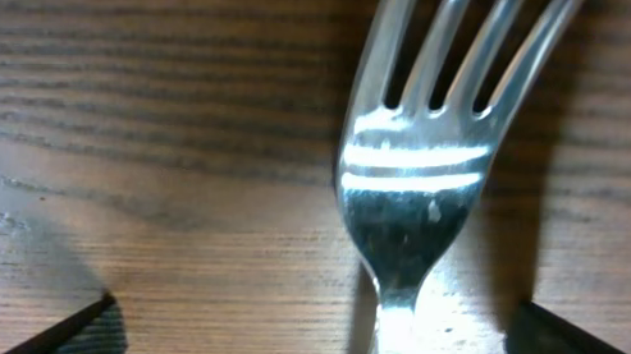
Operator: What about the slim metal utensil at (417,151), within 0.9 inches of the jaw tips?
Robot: no
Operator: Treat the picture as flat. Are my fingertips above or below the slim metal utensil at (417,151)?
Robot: below
